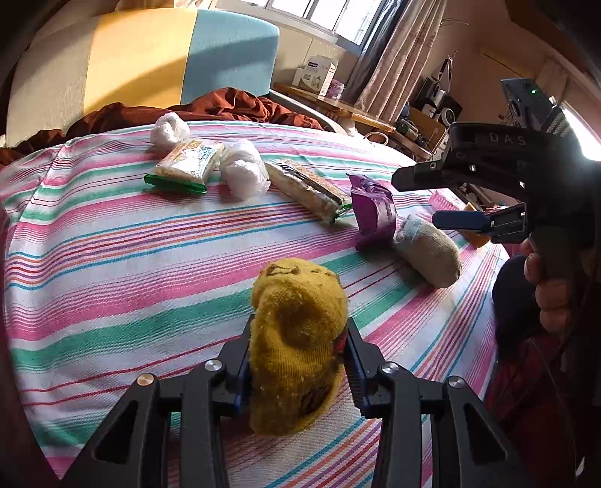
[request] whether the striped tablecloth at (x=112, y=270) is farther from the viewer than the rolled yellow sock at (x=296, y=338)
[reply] yes
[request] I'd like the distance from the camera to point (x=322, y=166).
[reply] roughly 31.8 cm
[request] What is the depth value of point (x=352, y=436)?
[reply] roughly 9.3 cm
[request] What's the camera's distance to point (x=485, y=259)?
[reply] roughly 33.2 cm
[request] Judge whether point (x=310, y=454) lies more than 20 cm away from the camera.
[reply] no
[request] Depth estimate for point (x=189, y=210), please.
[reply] roughly 16.7 cm
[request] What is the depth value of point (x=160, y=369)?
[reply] roughly 8.7 cm
